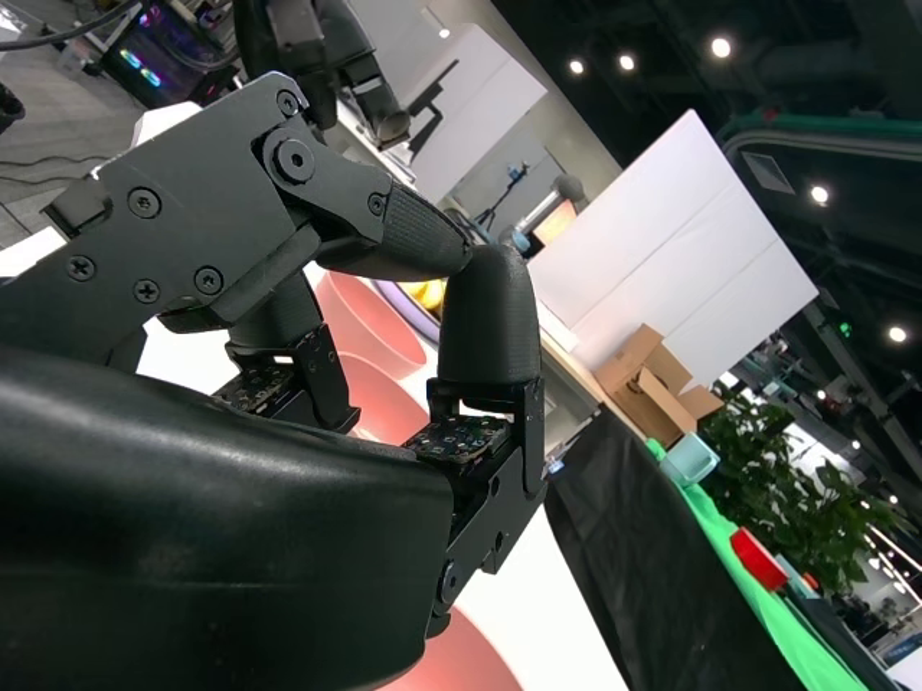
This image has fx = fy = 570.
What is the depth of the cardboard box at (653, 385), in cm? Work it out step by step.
True span ≈ 39.5 cm
Opposite edges: (621, 350), (695, 431)
Span in the image = √((695 − 621)² + (431 − 350)²) = 110 px
Distance = focal length × true span ÷ span in the image = 570 × 39.5 ÷ 110 = 204.7 cm
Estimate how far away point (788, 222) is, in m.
4.292
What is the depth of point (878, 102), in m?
2.976
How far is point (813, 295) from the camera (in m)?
2.246
